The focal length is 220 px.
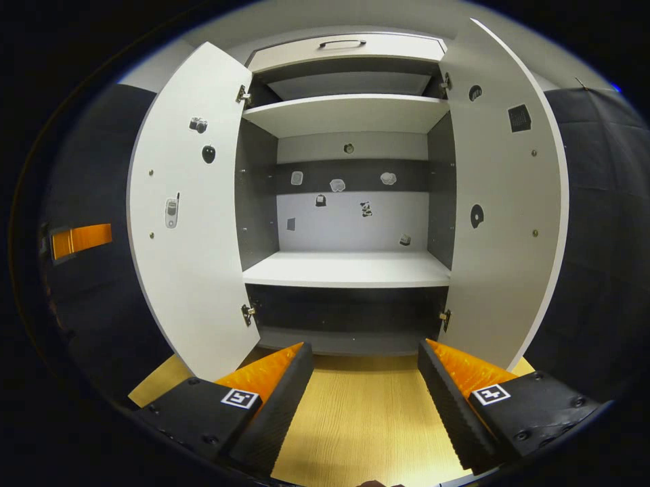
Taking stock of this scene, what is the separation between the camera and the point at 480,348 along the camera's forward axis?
0.223m

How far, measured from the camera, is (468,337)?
26.7 cm

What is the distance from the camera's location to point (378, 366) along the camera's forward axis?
1.582 ft

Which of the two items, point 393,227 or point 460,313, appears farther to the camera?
point 393,227

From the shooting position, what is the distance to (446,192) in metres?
0.441

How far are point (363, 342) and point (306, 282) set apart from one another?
0.737 ft

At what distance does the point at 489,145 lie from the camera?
0.208m

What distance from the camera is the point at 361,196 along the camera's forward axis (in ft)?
2.082

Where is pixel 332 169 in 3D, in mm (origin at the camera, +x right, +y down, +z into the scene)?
(15, -260, 635)

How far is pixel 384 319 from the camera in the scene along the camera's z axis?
0.558 m

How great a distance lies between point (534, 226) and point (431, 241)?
44.7cm

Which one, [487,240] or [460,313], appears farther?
[460,313]

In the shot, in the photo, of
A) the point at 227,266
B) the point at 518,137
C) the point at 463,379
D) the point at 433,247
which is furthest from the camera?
the point at 433,247

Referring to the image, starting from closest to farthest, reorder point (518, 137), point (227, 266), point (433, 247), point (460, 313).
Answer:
point (518, 137) → point (460, 313) → point (227, 266) → point (433, 247)

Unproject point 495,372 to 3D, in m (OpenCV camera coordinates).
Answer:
(0.083, 0.076, 0.065)

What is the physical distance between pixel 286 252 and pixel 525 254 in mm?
624

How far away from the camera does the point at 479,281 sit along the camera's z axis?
0.259 metres

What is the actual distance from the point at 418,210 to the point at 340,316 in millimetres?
432

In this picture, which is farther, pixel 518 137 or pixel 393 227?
pixel 393 227

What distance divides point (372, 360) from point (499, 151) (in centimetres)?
61.0

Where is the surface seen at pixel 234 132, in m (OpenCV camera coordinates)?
(-0.215, -0.277, 0.397)

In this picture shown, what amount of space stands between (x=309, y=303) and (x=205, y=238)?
1.440 ft

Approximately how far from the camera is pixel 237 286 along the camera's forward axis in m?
0.436
